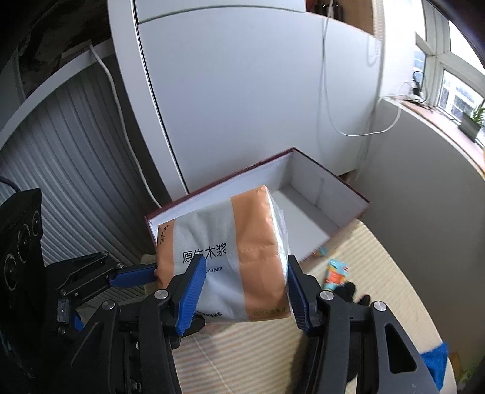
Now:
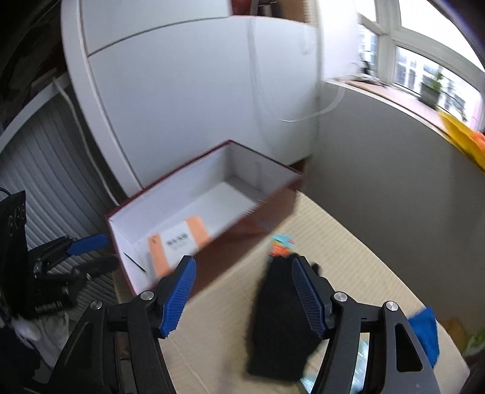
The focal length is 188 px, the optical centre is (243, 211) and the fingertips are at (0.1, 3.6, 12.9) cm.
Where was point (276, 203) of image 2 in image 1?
[342, 232]
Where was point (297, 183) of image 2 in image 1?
[364, 212]
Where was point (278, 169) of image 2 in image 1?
[346, 192]
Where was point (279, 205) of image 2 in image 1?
[343, 233]
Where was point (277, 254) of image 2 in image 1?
[332, 281]
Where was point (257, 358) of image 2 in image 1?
[300, 386]
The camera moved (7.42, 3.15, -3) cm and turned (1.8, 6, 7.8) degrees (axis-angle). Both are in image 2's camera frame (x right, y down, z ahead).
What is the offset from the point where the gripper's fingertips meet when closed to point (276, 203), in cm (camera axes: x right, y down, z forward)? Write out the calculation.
Match in image 1: (342, 232)
Lens distortion: too large to triangulate
Estimated depth ≈ 28.7 cm
Right of the camera ≈ 5.2 cm
Down from the camera ≈ -1.2 cm
Offset = (right, down, depth) - fingertips = (5.2, -1.2, 28.7) - (0.1, 3.6, 12.9) = (5.1, -4.8, 15.8) cm
Between the fingers? no
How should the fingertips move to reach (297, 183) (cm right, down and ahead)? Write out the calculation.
Match in image 1: (364, 212)
Lens distortion: too large to triangulate
Estimated depth ≈ 29.7 cm
Right of the camera ≈ 8.9 cm
Down from the camera ≈ -4.6 cm
Offset = (right, down, depth) - fingertips = (8.9, -4.6, 29.7) - (0.1, 3.6, 12.9) = (8.8, -8.2, 16.8) cm
Between the fingers? no
